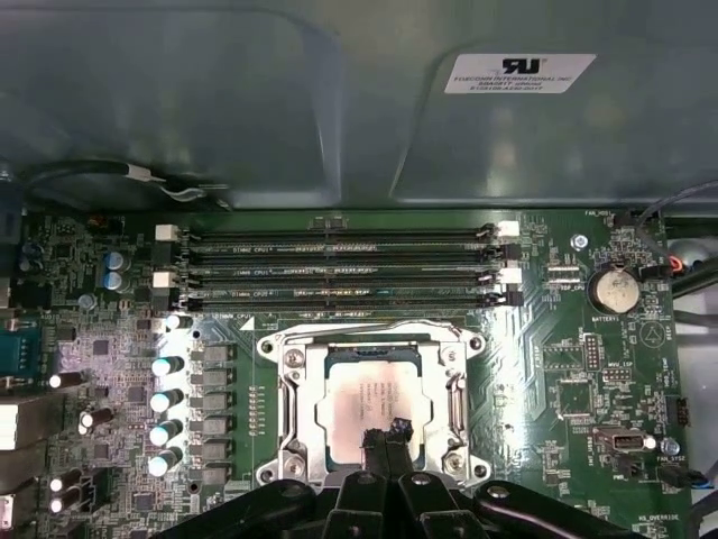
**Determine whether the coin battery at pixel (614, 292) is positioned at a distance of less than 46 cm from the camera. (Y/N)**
Y

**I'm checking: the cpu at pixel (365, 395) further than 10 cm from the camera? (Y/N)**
Y

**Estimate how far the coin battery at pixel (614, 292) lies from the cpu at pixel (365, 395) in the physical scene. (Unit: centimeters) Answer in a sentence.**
A string stretched from the cpu at pixel (365, 395) to the coin battery at pixel (614, 292) would measure 12.4 cm.

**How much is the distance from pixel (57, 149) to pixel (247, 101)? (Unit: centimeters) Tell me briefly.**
The distance from pixel (57, 149) to pixel (247, 101) is 7.2 cm.

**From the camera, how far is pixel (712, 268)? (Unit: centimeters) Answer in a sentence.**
Judging by eye, pixel (712, 268) is 22.1 cm from the camera.

